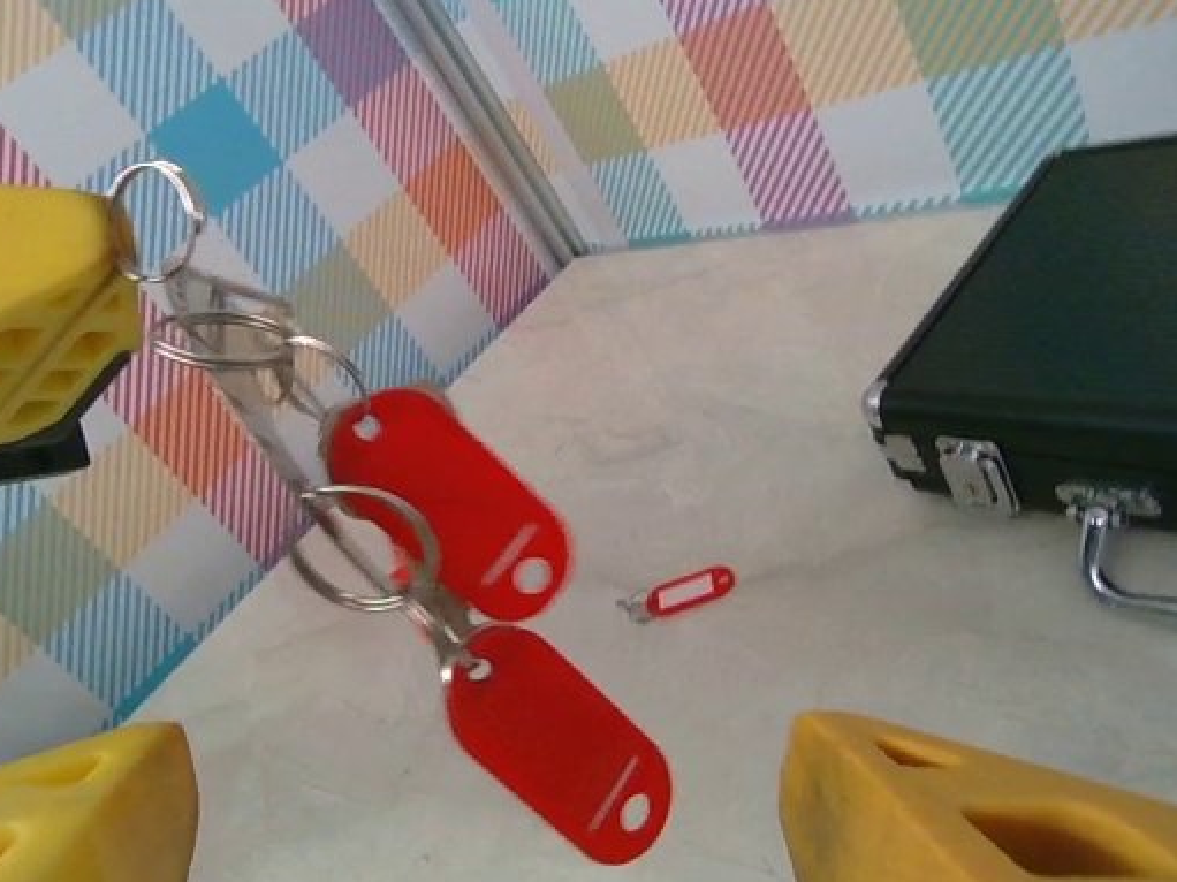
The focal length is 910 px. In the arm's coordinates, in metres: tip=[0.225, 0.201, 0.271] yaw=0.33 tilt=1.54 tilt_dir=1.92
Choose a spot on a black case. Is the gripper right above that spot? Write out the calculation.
Black case: at (1092, 321)
Spot straight below the gripper: below the picture
Error right in the picture ≈ 0.181 m
Error up in the picture ≈ 0.282 m
Picture right, in the arm's axes = (cos(yaw), sin(yaw)) = (cos(0.33), sin(0.33)) = (0.946, 0.324)
Picture up, in the arm's axes = (-sin(yaw), cos(yaw)) = (-0.324, 0.946)
Move = error right * picture right + error up * picture up = 0.181 * (0.946, 0.324) + 0.282 * (-0.324, 0.946) = (0.080, 0.325) m
Target = tip + move = (0.225, 0.201) + (0.080, 0.325) = (0.305, 0.526) m
Length of the move = sqrt(0.080^2 + 0.325^2) = 0.335 m
Lined up (within 0.02 m)? 0.335 >= 0.02, so no
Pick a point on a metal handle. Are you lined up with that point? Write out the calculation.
Metal handle: at (1102, 569)
Spot straight below the gripper: below the picture
Error right in the picture ≈ 0.131 m
Error up in the picture ≈ 0.212 m
Picture right, in the arm's axes = (cos(yaw), sin(yaw)) = (cos(0.33), sin(0.33)) = (0.946, 0.324)
Picture up, in the arm's axes = (-sin(yaw), cos(yaw)) = (-0.324, 0.946)
Move = error right * picture right + error up * picture up = 0.131 * (0.946, 0.324) + 0.212 * (-0.324, 0.946) = (0.055, 0.243) m
Target = tip + move = (0.225, 0.201) + (0.055, 0.243) = (0.280, 0.444) m
Length of the move = sqrt(0.055^2 + 0.243^2) = 0.249 m
Lined up (within 0.02 m)? 0.249 >= 0.02, so no
